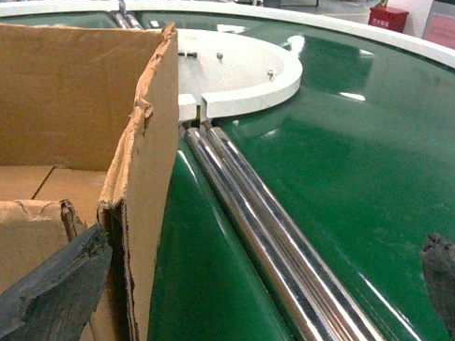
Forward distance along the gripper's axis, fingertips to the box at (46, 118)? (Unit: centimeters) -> 34.1 centimeters
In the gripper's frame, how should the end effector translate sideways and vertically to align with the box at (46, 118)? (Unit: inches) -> left 9.5 inches, down 4.9 inches
